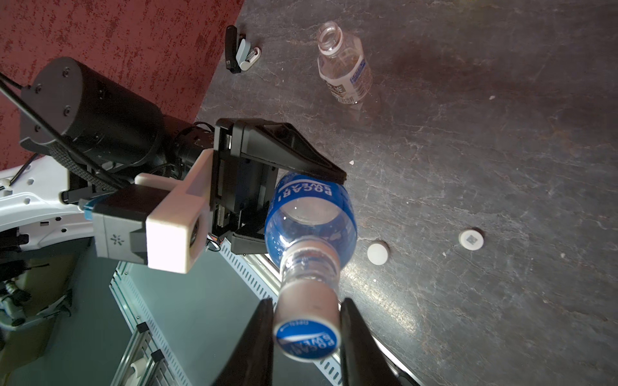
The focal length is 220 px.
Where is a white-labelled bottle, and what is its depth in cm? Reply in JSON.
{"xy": [346, 66], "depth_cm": 27.5}
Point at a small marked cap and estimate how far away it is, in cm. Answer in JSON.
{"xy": [470, 239], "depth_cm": 33.9}
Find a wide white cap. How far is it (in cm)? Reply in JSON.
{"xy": [378, 253], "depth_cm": 40.0}
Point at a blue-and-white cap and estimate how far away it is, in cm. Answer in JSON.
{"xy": [306, 329], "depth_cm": 7.9}
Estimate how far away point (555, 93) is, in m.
0.314
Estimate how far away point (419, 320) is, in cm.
37.1
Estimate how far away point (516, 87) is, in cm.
33.4
